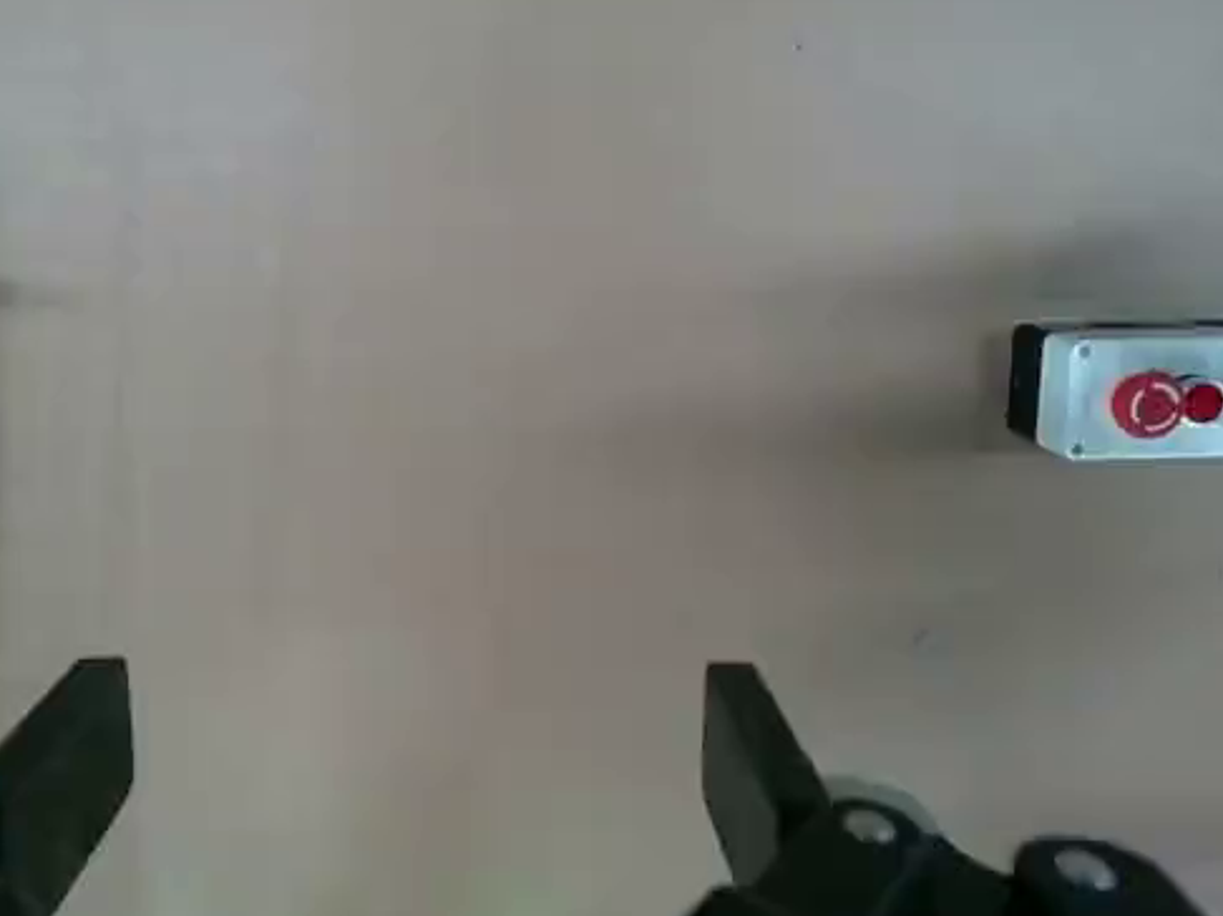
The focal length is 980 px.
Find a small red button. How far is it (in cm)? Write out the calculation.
Position in the image: (1143, 403)
Endpoints: (1147, 373), (1147, 436)
Span in pixels = 436 - 373 = 63 px
Actual span ≈ 3.7 cm
Distance from the camera = focal length × actual span / span in pixels = 980 × 3.7 / 63 = 57.6 cm
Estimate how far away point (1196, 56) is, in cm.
58.7
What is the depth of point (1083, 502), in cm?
63.8
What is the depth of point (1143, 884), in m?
0.087
